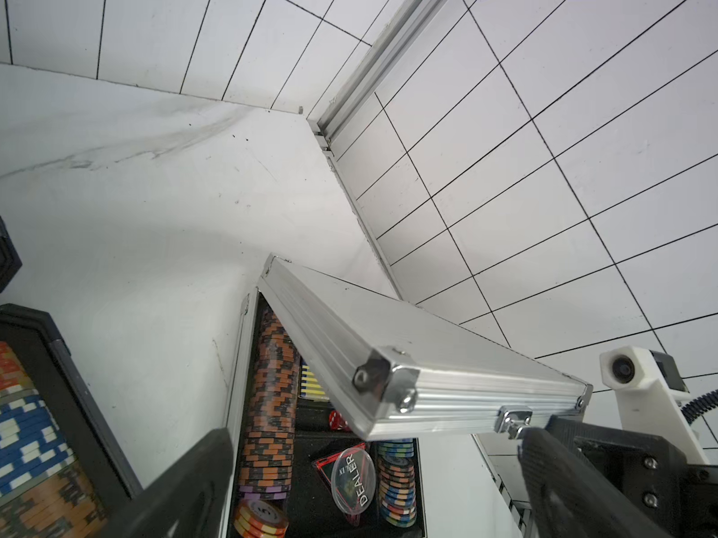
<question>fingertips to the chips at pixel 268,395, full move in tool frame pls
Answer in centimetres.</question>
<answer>7 cm left, then 10 cm down, then 10 cm forward</answer>
